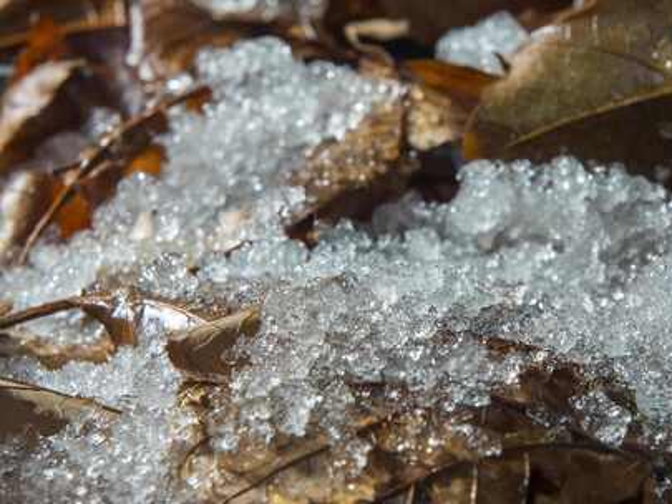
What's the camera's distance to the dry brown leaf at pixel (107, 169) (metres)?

0.30 m

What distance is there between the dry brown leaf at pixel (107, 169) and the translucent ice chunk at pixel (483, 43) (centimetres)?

8 cm

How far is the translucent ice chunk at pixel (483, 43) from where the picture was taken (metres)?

0.31 m

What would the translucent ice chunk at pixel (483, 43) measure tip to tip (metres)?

0.02 m

